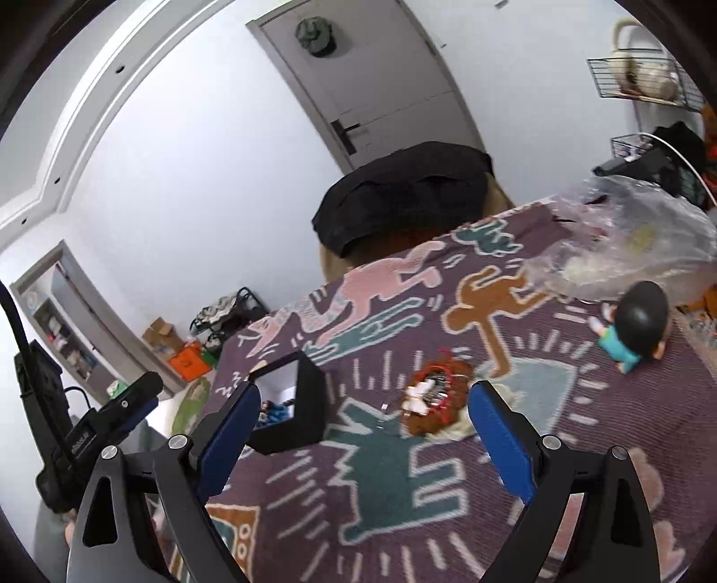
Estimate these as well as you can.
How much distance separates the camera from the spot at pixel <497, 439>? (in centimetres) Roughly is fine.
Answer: Roughly 8 centimetres.
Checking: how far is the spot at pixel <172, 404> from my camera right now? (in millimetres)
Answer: Roughly 2270 millimetres.
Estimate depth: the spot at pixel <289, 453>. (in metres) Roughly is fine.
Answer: Roughly 0.31 metres.
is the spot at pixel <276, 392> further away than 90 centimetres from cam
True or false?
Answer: False.
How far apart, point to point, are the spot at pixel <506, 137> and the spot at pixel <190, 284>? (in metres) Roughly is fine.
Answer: Roughly 2.38 metres.
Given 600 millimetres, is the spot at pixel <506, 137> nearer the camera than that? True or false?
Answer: False.
